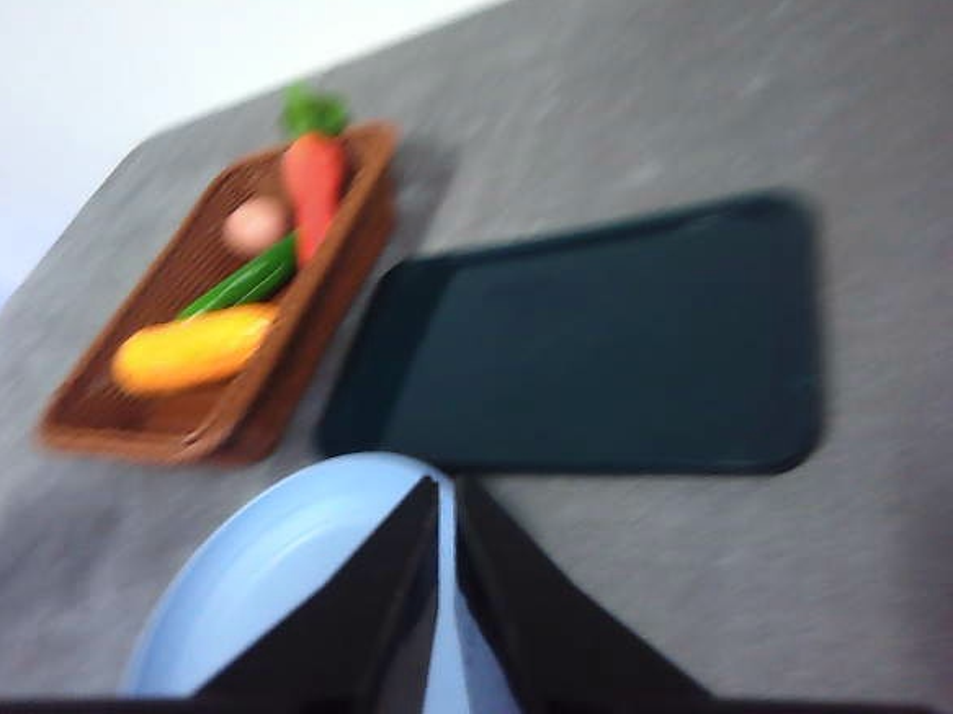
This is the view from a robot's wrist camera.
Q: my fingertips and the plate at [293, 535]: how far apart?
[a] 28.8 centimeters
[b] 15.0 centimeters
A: [a]
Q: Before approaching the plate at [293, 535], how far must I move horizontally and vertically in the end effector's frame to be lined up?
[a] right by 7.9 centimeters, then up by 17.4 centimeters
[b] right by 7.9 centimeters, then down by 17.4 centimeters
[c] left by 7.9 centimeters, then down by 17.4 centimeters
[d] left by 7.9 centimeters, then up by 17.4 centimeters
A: [c]
